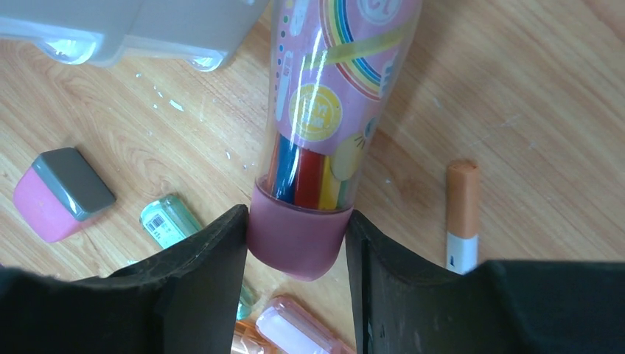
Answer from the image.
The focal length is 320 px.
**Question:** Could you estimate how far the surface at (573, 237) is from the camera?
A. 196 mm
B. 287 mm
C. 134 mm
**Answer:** C. 134 mm

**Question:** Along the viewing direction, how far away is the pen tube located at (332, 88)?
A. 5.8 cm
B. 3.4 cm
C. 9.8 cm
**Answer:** C. 9.8 cm

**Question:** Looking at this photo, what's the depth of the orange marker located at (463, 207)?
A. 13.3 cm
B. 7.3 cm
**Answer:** A. 13.3 cm

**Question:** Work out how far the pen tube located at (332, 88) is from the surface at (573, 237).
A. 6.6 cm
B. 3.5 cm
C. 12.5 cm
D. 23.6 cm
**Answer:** C. 12.5 cm

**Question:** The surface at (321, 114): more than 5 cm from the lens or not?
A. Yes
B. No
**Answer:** A. Yes

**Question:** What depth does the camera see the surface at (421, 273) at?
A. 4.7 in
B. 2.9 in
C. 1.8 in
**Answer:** B. 2.9 in

